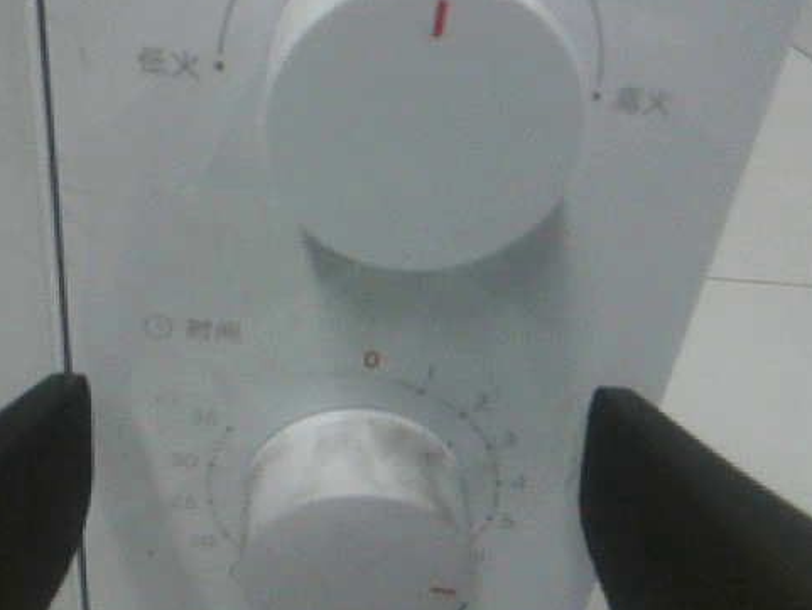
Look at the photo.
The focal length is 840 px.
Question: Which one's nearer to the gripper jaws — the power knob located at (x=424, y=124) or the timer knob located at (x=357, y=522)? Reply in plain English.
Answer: Comparing distances from the fingertips to the power knob located at (x=424, y=124) and to the timer knob located at (x=357, y=522), the shorter one belongs to the timer knob.

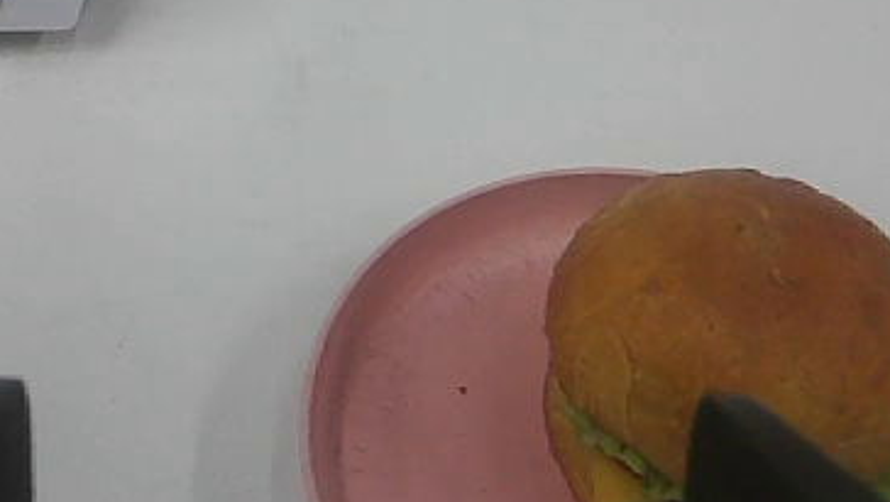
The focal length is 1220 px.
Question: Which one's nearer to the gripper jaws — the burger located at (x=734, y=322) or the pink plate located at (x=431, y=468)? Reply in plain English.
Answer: Comparing distances from the fingertips to the burger located at (x=734, y=322) and to the pink plate located at (x=431, y=468), the shorter one belongs to the burger.

